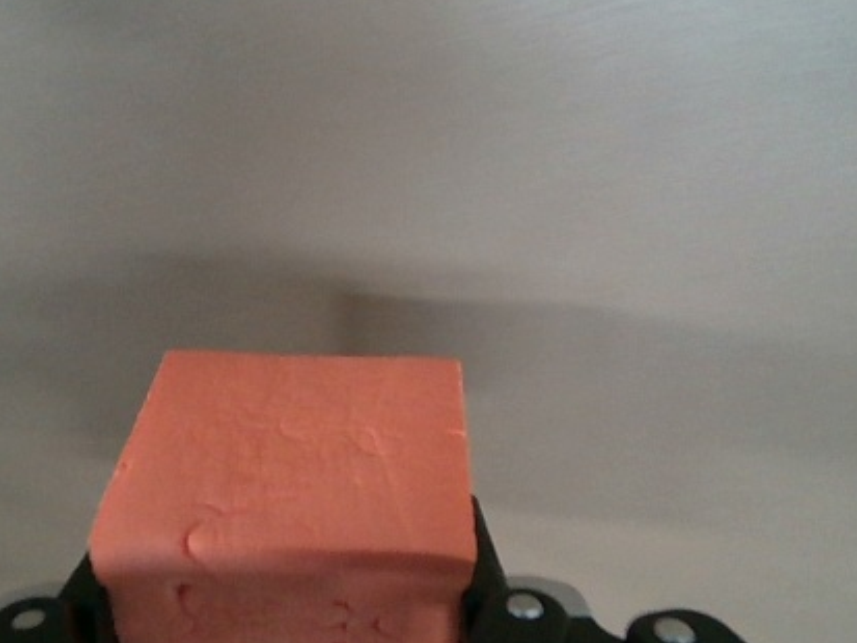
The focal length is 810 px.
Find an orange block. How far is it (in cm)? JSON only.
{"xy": [285, 538], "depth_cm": 13.2}
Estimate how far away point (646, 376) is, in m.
0.221
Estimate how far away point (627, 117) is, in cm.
19.7
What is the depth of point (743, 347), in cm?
21.5
